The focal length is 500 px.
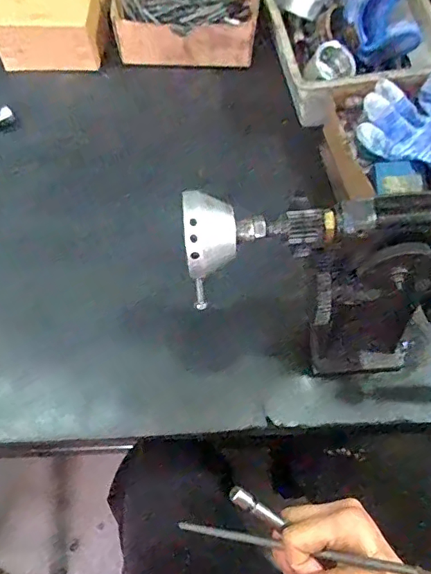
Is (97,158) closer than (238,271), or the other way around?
(238,271)

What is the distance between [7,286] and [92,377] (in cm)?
17.7

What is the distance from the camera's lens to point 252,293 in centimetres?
45.8

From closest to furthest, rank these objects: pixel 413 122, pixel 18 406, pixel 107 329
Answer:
pixel 18 406 < pixel 107 329 < pixel 413 122

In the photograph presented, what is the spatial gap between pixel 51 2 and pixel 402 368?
556 millimetres

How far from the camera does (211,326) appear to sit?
0.467 m

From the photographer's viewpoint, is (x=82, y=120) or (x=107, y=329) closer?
(x=107, y=329)

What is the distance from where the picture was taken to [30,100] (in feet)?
2.073

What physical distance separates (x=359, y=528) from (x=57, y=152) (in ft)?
1.740

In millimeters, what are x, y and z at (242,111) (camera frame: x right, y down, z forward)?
(33, -209, 644)

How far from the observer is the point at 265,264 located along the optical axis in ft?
1.495

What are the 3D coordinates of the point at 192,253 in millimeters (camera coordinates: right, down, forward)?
(-13, -19, 304)

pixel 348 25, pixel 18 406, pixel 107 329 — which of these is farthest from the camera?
pixel 348 25

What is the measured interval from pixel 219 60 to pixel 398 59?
204 millimetres

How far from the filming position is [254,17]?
0.634 metres

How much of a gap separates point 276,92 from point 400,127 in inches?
6.51

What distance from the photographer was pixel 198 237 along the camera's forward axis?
303 mm

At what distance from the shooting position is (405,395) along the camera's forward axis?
0.441m

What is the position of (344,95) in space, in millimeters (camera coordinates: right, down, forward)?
(133, -193, 548)

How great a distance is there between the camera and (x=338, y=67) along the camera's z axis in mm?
583

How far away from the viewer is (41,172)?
620mm

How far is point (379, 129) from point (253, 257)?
209 millimetres

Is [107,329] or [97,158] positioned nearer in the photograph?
[107,329]
